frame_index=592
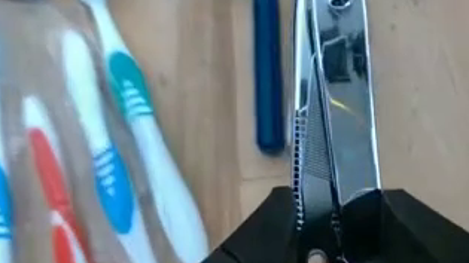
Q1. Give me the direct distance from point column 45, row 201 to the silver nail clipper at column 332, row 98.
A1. 5.2 inches

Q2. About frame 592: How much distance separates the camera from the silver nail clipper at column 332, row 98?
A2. 3.7 inches

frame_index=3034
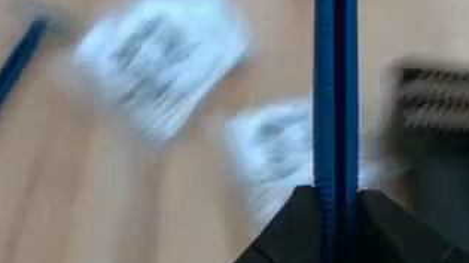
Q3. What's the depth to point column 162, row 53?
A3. 12.1 inches

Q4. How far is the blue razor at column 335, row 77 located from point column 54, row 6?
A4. 12.1 inches

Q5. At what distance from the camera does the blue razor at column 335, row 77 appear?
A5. 3.9 inches

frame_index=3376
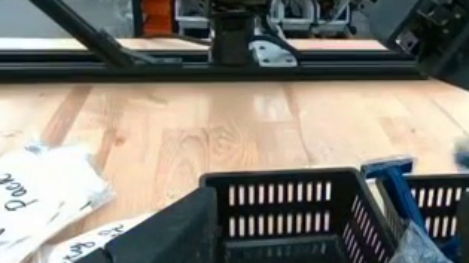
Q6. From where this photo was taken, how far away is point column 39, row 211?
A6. 15.2 inches

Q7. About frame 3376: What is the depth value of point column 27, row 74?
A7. 24.6 inches

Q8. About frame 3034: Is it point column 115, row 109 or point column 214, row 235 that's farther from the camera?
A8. point column 115, row 109

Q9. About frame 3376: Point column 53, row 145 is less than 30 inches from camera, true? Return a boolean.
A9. true

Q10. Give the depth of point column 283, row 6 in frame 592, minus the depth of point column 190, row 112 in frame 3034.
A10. -4.8 inches

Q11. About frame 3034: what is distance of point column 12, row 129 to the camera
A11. 11.4 inches

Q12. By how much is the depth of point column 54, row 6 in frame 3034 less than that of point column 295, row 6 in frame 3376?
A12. 75.1 inches

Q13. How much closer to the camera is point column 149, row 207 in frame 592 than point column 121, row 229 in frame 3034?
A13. 3.3 inches

